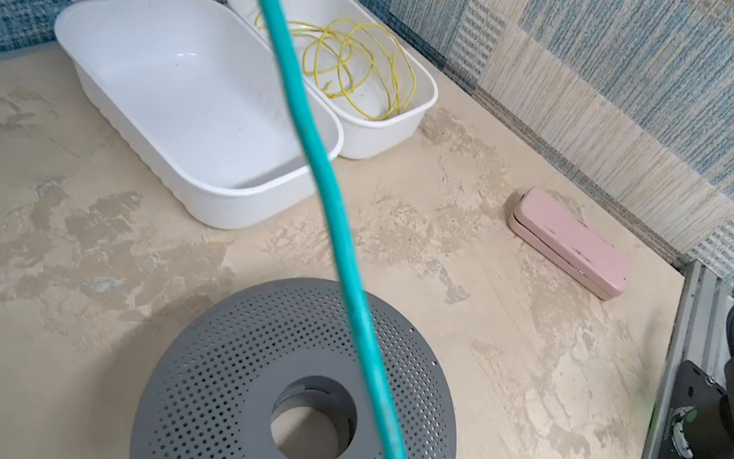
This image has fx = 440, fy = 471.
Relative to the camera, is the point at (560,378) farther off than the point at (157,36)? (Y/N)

N.

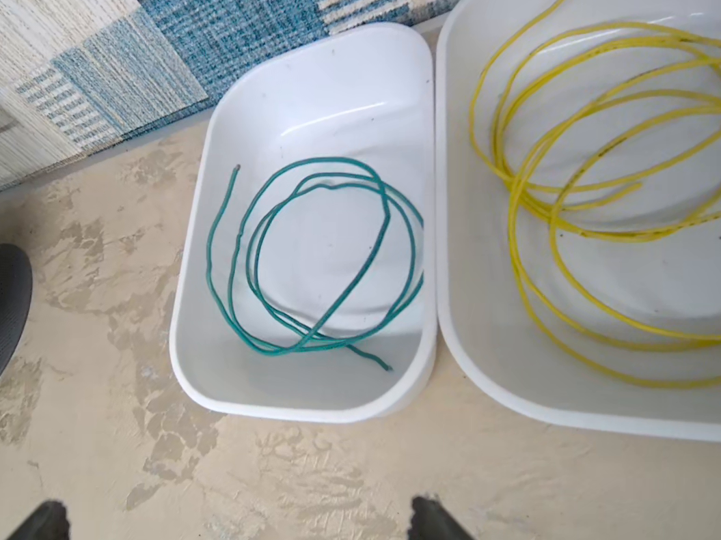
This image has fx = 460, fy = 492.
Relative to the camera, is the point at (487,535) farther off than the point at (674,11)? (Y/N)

N.

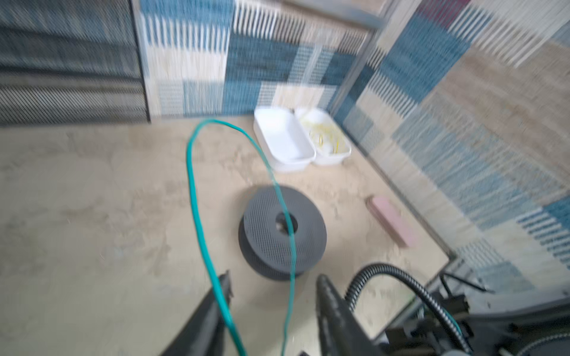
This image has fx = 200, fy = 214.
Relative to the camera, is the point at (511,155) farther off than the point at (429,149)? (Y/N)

N.

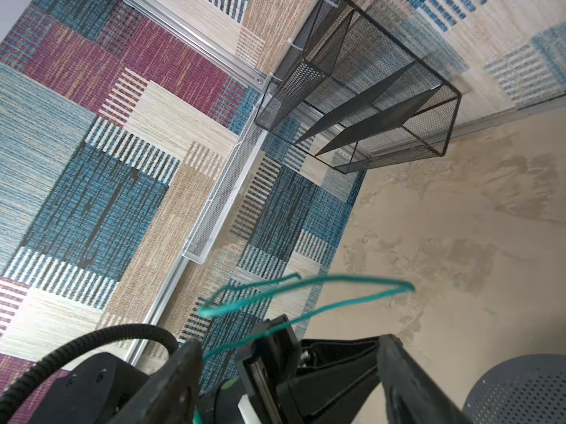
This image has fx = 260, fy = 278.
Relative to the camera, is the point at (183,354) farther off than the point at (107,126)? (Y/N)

N.

